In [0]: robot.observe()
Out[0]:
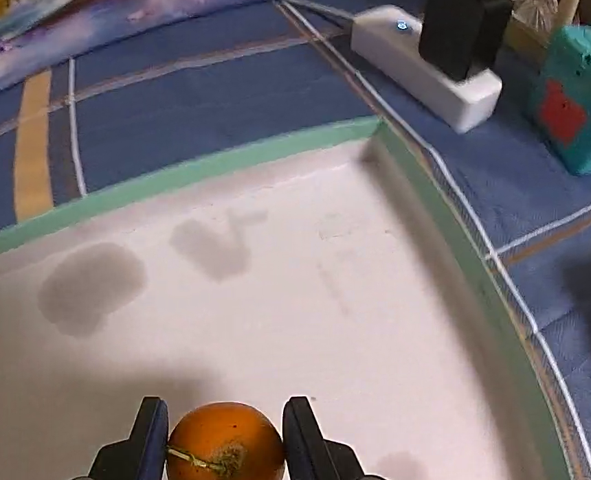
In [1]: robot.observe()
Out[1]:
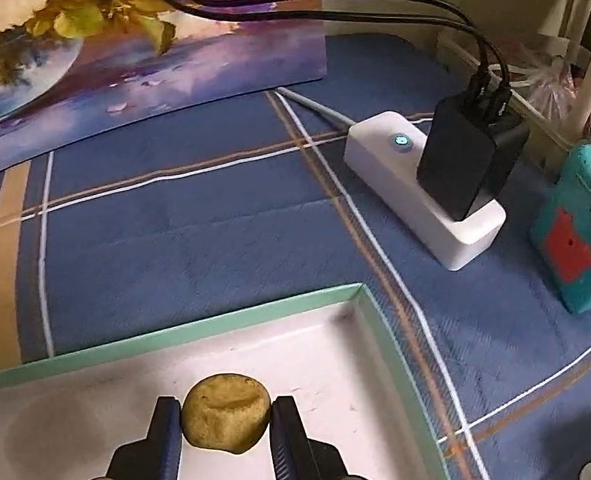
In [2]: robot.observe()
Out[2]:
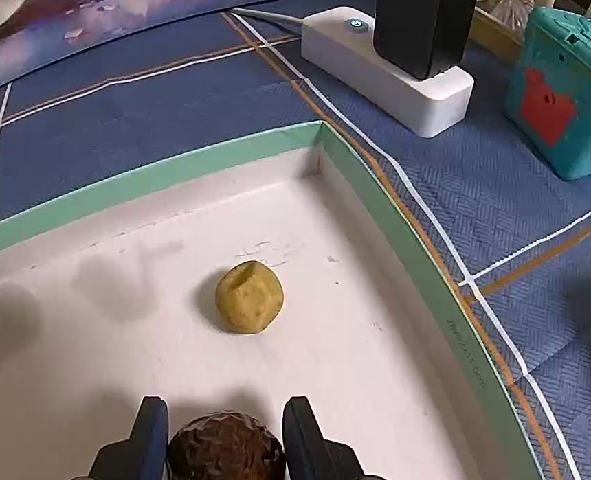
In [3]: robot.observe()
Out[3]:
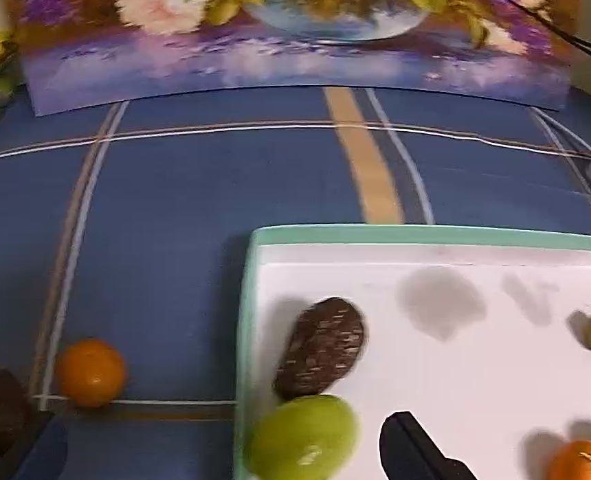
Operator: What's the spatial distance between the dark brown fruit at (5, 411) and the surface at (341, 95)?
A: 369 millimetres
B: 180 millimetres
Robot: A: 369 millimetres
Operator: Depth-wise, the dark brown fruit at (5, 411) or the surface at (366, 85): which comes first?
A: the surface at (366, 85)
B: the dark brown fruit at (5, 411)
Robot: B: the dark brown fruit at (5, 411)
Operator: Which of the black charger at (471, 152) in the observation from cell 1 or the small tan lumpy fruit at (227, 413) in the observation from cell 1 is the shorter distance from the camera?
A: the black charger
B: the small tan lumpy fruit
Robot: B: the small tan lumpy fruit
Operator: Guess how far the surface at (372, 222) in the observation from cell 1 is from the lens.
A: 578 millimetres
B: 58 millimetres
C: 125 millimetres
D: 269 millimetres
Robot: D: 269 millimetres
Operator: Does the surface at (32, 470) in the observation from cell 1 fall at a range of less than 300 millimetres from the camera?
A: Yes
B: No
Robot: A: Yes
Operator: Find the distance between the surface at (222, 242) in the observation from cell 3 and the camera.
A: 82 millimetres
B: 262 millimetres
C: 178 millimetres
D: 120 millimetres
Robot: B: 262 millimetres
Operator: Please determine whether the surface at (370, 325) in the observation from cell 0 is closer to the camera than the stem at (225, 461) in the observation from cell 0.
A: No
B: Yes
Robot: A: No
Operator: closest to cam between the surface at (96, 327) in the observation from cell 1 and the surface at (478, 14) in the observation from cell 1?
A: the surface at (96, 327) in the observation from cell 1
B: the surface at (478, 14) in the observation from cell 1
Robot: A: the surface at (96, 327) in the observation from cell 1
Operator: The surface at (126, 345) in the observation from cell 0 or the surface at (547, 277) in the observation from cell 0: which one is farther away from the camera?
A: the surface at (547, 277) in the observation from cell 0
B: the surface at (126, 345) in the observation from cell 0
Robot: A: the surface at (547, 277) in the observation from cell 0
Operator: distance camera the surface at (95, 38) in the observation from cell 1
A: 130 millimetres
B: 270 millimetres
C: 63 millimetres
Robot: B: 270 millimetres
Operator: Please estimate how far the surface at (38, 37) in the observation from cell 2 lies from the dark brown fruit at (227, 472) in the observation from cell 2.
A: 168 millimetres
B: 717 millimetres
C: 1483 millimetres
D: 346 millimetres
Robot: D: 346 millimetres
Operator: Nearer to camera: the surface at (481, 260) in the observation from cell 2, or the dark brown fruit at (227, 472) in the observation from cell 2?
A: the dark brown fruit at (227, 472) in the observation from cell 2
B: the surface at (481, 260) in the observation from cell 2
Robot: A: the dark brown fruit at (227, 472) in the observation from cell 2
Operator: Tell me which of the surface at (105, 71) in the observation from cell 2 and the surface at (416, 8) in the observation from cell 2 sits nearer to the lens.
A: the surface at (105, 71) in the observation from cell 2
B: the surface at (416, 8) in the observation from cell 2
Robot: B: the surface at (416, 8) in the observation from cell 2
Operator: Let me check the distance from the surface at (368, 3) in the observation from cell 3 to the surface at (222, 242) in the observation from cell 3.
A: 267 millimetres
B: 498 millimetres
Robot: A: 267 millimetres
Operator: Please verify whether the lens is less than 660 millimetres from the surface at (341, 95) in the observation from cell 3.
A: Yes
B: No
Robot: A: Yes
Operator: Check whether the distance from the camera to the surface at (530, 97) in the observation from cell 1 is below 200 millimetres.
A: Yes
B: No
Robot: B: No
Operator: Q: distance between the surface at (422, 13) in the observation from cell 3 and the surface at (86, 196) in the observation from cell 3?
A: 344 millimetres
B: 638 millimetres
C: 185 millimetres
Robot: A: 344 millimetres
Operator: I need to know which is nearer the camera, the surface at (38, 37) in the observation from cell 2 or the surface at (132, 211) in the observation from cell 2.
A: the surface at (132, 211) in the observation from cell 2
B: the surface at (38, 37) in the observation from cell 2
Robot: A: the surface at (132, 211) in the observation from cell 2
